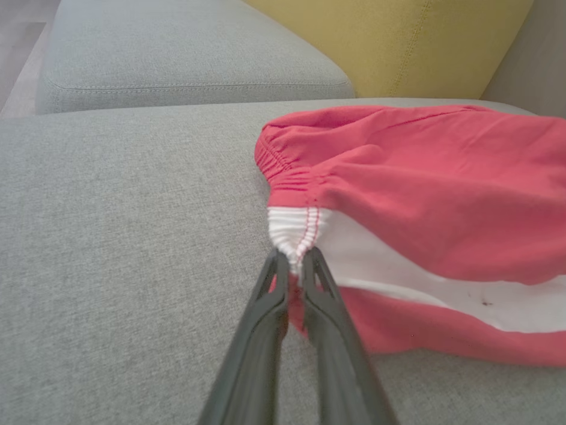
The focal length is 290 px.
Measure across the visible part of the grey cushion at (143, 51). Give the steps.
True size ≈ 49.8 cm
Edges: (45, 57), (308, 43)
Apparent size = √((308 − 45)² + (57 − 43)²) = 263 px
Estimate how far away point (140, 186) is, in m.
0.197
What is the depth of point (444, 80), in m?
0.592
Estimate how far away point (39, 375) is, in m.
0.113
